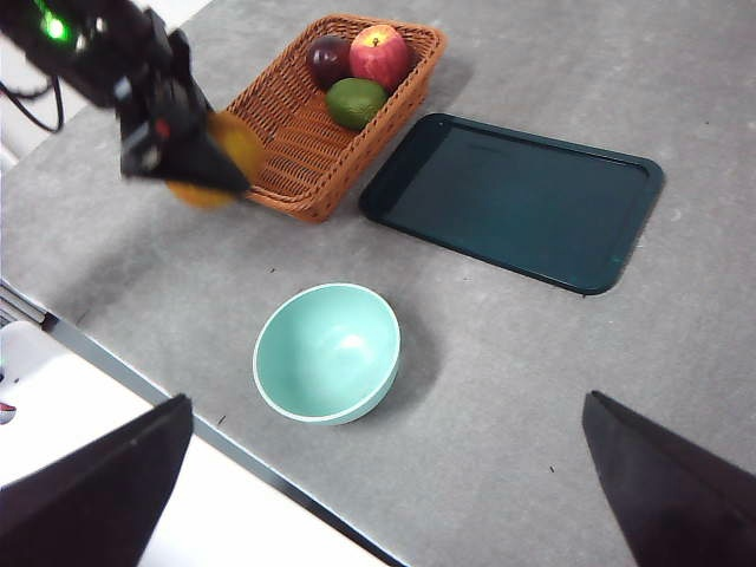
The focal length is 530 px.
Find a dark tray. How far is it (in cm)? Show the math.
Position in the image: (510, 197)
Edges: (393, 152), (639, 235)
Size in the image = √((639 − 393)² + (235 − 152)²) = 260 px
Real size ≈ 26.9 cm
Depth = focal length × real size ÷ size in the image = 530 × 26.9 ÷ 260 = 54.8 cm
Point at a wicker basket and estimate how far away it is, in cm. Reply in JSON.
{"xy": [302, 154], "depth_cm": 62.1}
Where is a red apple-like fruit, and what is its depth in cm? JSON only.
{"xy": [379, 56], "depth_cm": 58.8}
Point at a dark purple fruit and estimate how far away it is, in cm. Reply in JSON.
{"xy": [327, 56], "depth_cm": 61.5}
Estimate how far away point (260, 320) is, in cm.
51.4
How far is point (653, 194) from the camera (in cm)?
49.1
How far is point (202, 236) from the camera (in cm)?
59.2
